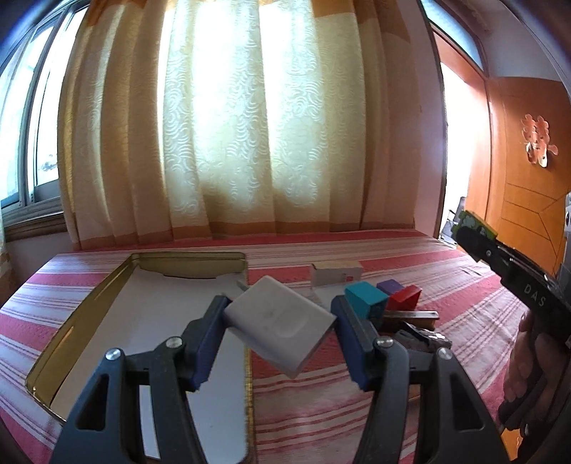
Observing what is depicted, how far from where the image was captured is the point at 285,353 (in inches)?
3.41

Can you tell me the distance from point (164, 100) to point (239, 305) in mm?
469

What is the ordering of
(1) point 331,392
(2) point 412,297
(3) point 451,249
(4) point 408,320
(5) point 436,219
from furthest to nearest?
(5) point 436,219 → (3) point 451,249 → (2) point 412,297 → (4) point 408,320 → (1) point 331,392

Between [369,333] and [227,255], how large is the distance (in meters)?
0.271

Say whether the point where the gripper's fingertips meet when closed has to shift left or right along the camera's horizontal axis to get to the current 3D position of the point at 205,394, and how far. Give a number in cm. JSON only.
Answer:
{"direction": "left", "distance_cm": 6.3}

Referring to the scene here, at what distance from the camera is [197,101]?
410mm

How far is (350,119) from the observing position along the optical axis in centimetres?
48.7

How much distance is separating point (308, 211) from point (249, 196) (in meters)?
0.158

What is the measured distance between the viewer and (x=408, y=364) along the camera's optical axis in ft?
0.198

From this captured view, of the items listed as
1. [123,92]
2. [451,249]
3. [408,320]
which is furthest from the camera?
[451,249]

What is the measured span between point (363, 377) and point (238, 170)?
472mm

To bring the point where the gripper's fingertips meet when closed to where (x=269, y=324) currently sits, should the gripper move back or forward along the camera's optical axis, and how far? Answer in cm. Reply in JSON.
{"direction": "back", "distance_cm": 3.3}

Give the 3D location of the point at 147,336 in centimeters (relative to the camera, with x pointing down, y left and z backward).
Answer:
(10.5, 15.0, -20.0)

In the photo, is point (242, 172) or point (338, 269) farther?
point (242, 172)

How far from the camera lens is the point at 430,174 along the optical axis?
2.284ft

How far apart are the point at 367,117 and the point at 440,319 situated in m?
0.520

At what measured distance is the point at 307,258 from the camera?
1.443 feet

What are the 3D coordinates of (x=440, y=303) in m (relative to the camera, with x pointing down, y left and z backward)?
(0.098, -0.265, -0.275)

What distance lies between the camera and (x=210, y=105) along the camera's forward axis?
0.419 m

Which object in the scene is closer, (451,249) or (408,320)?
(408,320)

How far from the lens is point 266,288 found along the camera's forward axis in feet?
0.375

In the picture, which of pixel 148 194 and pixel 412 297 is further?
pixel 148 194

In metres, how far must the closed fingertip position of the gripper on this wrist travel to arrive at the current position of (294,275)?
0.245

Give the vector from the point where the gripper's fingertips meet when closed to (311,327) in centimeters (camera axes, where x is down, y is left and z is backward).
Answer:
(0.4, -1.5, 3.4)

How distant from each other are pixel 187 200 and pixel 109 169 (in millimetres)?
213

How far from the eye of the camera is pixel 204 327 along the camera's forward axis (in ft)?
0.283

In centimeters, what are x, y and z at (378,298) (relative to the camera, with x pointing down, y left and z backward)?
(5.4, -10.0, -19.9)
